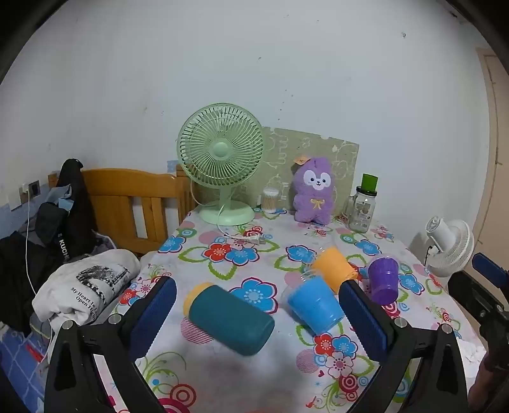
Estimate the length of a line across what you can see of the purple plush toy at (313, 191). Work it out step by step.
Real size ≈ 12.0 cm
Opposite edges: (295, 191), (332, 191)
Size in pixels = 332 − 295 = 37 px
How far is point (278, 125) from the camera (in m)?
0.594
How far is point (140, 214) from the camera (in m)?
0.714
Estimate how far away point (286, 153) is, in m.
0.634
